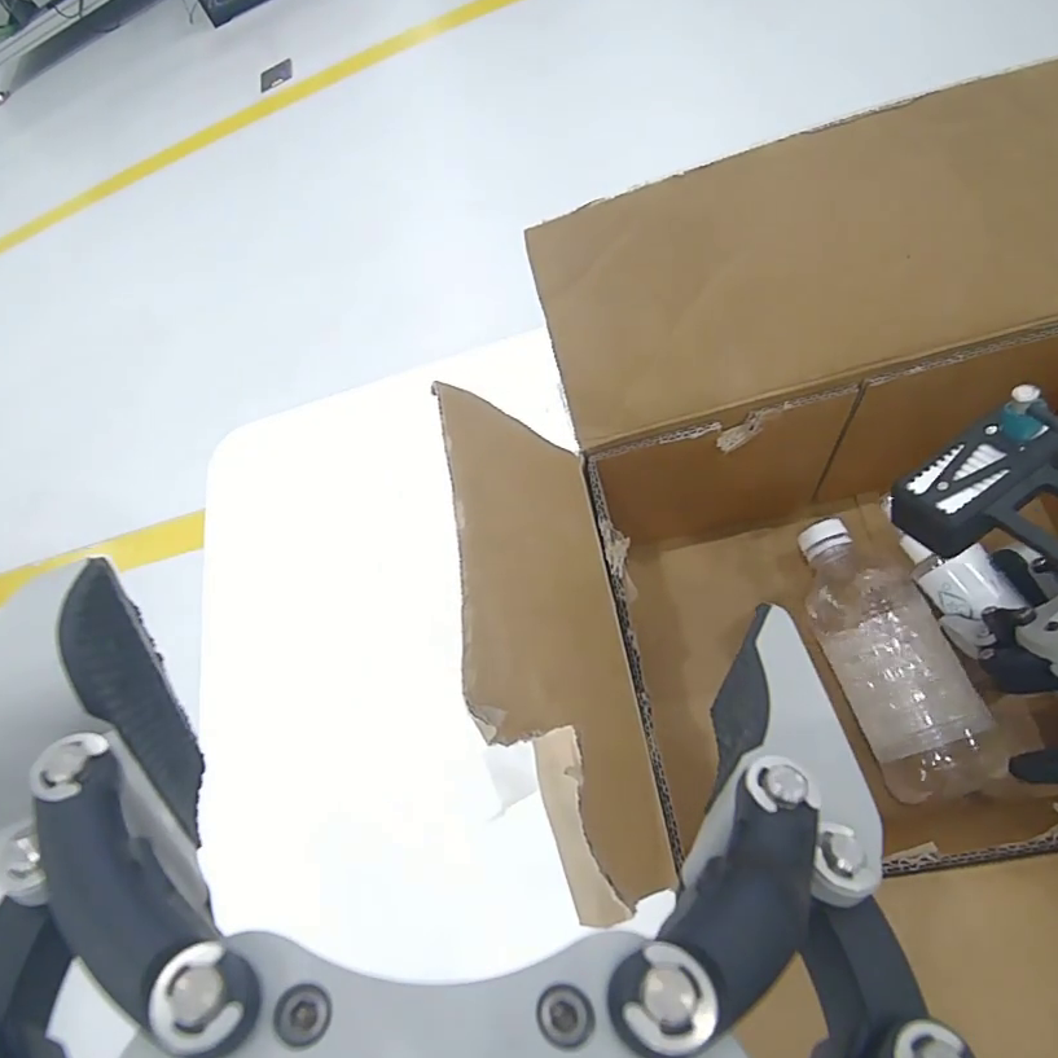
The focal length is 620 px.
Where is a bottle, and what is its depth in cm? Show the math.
Pixel: (927, 728)
Opposite edges: (829, 519), (961, 795)
Size in the image = sqrt((961 - 829)^2 + (795 - 519)^2) = 306 px
True size ≈ 19.0 cm
Distance = focal length * true size / size in the image = 620 * 19.0 / 306 = 38.5 cm
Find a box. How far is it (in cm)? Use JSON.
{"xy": [772, 329], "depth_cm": 31.7}
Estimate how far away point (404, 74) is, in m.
1.763
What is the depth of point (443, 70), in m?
1.716
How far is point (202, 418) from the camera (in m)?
1.573
